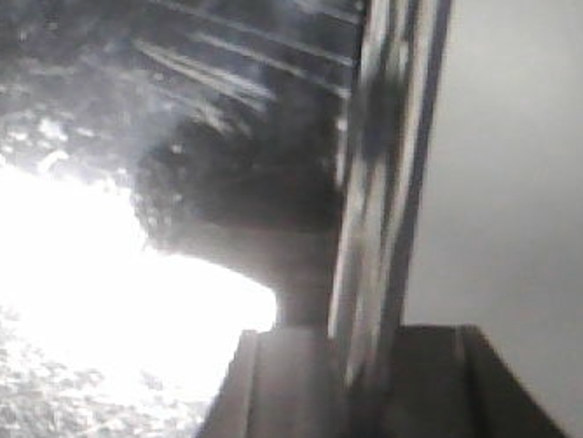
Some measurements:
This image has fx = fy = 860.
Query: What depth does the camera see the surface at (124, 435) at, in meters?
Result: 0.159
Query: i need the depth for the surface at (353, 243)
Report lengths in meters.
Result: 0.147
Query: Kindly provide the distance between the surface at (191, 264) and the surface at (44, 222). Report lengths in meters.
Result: 0.027
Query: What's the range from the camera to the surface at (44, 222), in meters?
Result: 0.154
